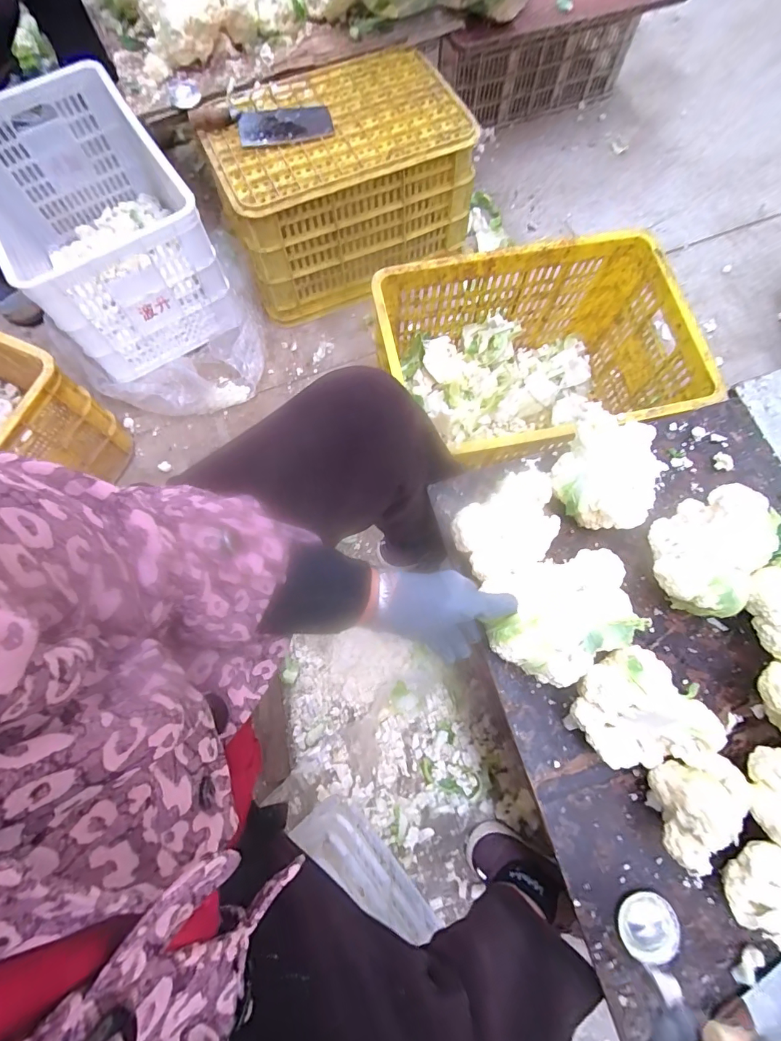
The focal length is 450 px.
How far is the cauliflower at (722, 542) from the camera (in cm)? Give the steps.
Edge pixels: (725, 484), (724, 618)
Actual size ~ 17.3 cm
Size in pixels = sqrt((725 - 724)**2 + (618 - 484)**2) = 134 px
Depth = focal length * actual size / size in pixels = 450 * 17.3 / 134 = 58.1 cm
